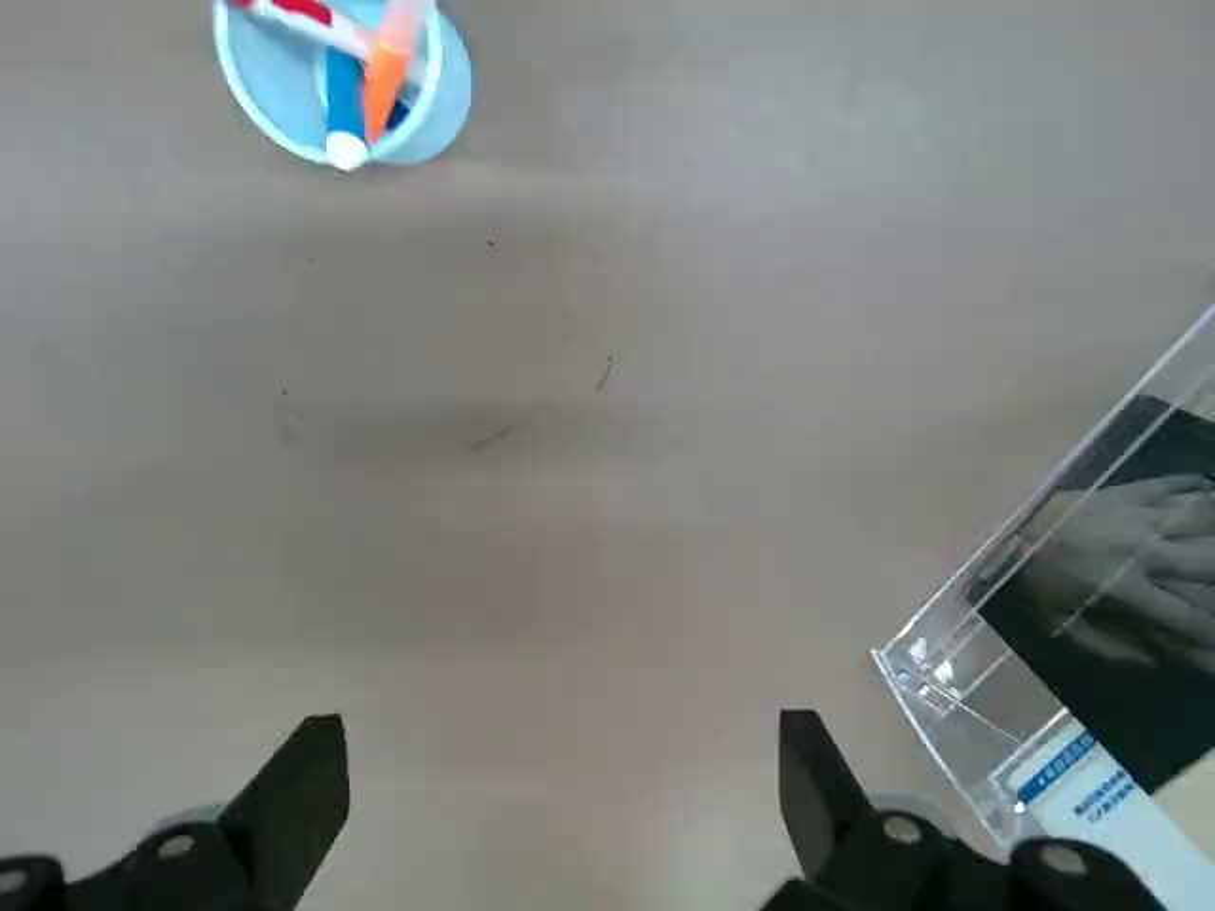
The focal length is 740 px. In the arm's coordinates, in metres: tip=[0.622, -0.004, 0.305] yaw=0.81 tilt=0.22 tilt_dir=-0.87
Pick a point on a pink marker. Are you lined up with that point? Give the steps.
Pink marker: pixel (327, 29)
Where the gripper would land: (608, 387)
Error right in the picture ≈ -0.115 m
Error up in the picture ≈ 0.174 m
Picture right, in the arm's axes = (cos(yaw), sin(yaw)) = (cos(0.81), sin(0.81)) = (0.689, 0.724)
Picture up, in the arm's axes = (-sin(yaw), cos(yaw)) = (-0.724, 0.689)
Move = error right * picture right + error up * picture up = -0.115 * (0.689, 0.724) + 0.174 * (-0.724, 0.689) = (-0.205, 0.037) m
Goal = tip + move = (0.622, -0.004) + (-0.205, 0.037) = (0.417, 0.033) m
Distance to move = sqrt((-0.205)^2 + 0.037^2) = 0.208 m
Lined up (within 0.02 m)? 0.208 >= 0.02, so no
